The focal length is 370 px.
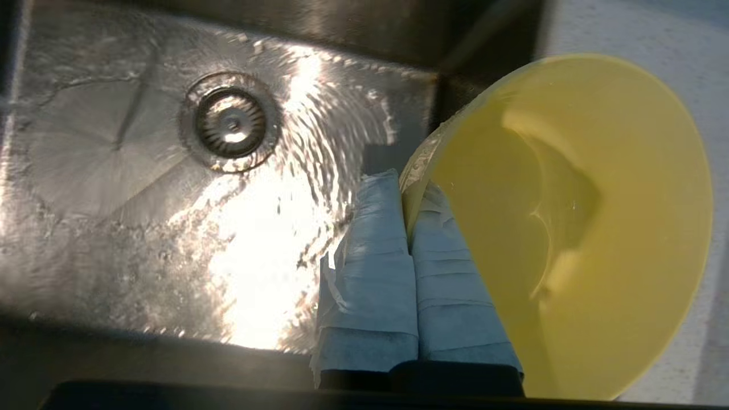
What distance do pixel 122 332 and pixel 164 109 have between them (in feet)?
0.91

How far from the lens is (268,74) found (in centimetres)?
45.5

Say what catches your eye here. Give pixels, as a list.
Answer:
- pale-yellow bowl (569, 228)

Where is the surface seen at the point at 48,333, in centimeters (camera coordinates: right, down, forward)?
(-38.2, 15.3, 43.7)

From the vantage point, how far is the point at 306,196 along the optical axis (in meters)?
0.46

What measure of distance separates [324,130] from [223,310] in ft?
0.85

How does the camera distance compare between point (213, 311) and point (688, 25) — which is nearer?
point (688, 25)

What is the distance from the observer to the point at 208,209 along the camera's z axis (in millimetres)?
454

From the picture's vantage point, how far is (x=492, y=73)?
0.32 metres

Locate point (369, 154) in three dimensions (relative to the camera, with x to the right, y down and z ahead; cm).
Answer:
(0.4, -6.7, 46.8)

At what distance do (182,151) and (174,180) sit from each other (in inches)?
1.43

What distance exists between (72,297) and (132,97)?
25.5 cm

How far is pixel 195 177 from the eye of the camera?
0.45m

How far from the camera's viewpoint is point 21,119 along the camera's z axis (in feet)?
1.40

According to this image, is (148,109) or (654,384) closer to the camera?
(654,384)

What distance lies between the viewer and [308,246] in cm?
46.3

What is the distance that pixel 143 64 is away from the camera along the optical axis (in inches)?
17.30
